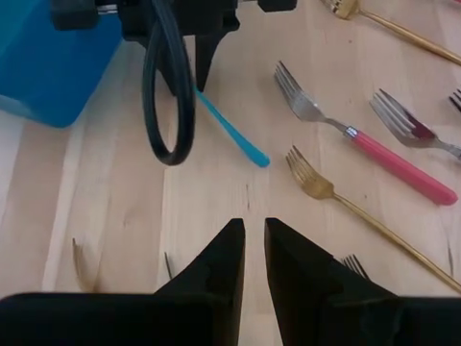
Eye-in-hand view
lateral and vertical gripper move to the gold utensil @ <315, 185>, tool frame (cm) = right: 6.7 / down: 4.3
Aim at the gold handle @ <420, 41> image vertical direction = up
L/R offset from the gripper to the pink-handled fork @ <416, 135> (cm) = right: 15.8
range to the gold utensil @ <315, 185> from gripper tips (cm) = 17.0
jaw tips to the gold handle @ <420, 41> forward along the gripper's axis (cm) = 24.9
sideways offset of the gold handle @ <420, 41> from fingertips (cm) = right: 19.1
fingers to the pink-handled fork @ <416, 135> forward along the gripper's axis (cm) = 17.1
